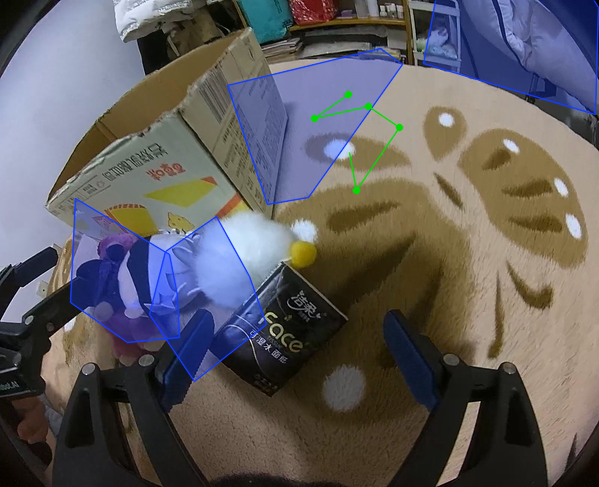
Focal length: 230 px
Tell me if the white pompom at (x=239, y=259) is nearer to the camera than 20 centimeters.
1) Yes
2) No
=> 1
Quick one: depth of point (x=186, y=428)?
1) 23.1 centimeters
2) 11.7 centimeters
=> 2
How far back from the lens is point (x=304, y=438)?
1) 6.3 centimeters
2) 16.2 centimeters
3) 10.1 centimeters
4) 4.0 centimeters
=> 3
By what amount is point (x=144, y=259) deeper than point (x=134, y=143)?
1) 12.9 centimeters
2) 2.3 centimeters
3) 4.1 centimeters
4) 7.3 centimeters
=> 3
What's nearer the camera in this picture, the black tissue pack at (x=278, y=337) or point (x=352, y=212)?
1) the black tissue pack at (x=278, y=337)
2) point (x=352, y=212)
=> 1
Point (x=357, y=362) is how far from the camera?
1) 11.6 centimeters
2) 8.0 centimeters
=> 1
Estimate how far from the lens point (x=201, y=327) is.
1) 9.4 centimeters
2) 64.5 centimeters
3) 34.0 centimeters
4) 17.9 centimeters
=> 1
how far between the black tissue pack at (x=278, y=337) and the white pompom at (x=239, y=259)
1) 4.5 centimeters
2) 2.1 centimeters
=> 1
